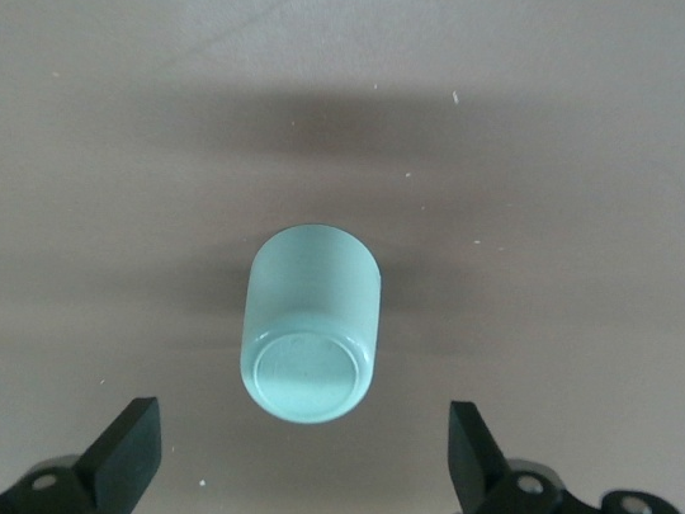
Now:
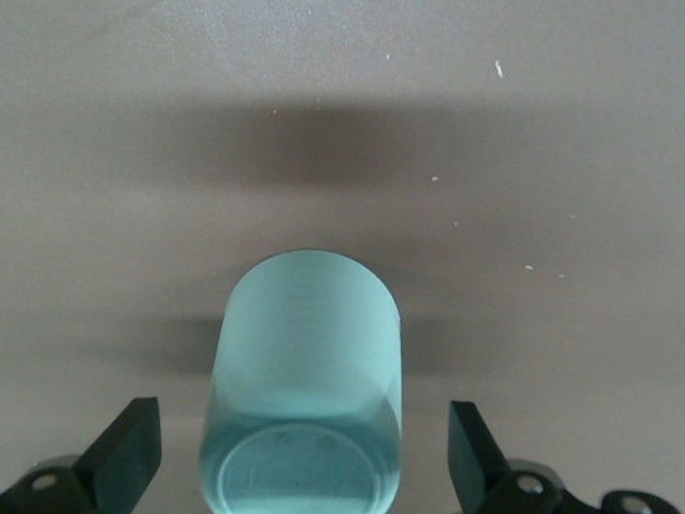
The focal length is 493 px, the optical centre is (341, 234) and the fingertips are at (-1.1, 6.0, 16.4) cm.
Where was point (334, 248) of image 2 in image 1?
[336, 221]
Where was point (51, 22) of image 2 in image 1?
[135, 55]
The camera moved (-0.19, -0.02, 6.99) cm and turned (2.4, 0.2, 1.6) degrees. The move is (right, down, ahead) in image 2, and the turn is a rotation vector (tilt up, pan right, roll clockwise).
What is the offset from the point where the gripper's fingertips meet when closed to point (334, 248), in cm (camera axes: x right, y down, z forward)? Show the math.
Same point in image 1: (336, 221)
Lens distortion: small
With the camera's turn undone = (336, 221) rotated by (-2.4, -0.2, -1.6) degrees = (334, 242)
Parallax in y = 242 - 248 = -6 px, too small to triangulate
Depth by eye ≈ 19.6 cm
Right of the camera = (x - centre x) · depth / focal length = (334 - 341) · 19.6 / 493 = -0.3 cm
Down from the camera = (y - centre y) · depth / focal length = (248 - 234) · 19.6 / 493 = 0.6 cm
From the fingertips = (right, down, depth) - fingertips = (-0.3, 0.6, 19.6) - (-1.1, 6.0, 16.4) = (0.8, -5.4, 3.2) cm
Between the fingers? no
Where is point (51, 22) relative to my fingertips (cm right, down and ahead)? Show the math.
Same point in image 1: (135, 55)
Lens distortion: small
With the camera's turn undone = (135, 55) rotated by (-2.4, -0.2, -1.6) degrees = (131, 84)
Parallax in x = 131 - 51 = 80 px
Pixels from centre = 131 - 341 = -210 px
Depth = (focal length · move right - pixels from centre · move ahead) / parallax = (493 · (-0.19) - (-210) · 6.99) / 80 = (-93.67 - (-1467.9)) / 80 = 1374.23 / 80 = 17.2 cm
Right of the camera ≈ -10.3 cm
Down from the camera ≈ -7.5 cm
From the fingertips = (right, down, depth) - fingertips = (-10.3, -7.5, 17.2) - (-1.1, 6.0, 16.4) = (-9.2, -13.5, 0.8) cm
Between the fingers? no
